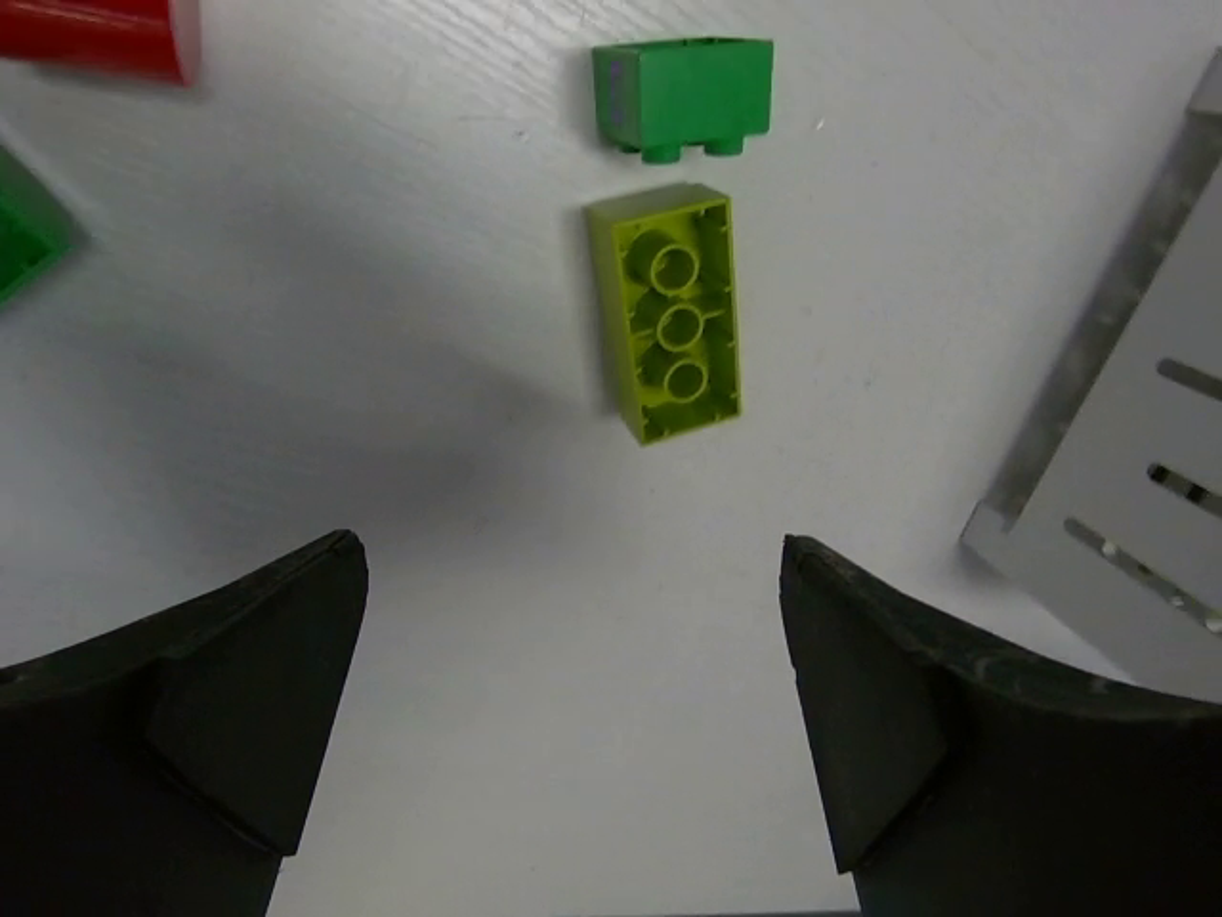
From the camera's view, can you rule out the green brick located at x=35, y=228 being to the right of the small green lego located at x=663, y=239? -> yes
Would moving the gripper leftward in the image take it from the green brick located at x=35, y=228 toward the small green lego located at x=663, y=239? -> no
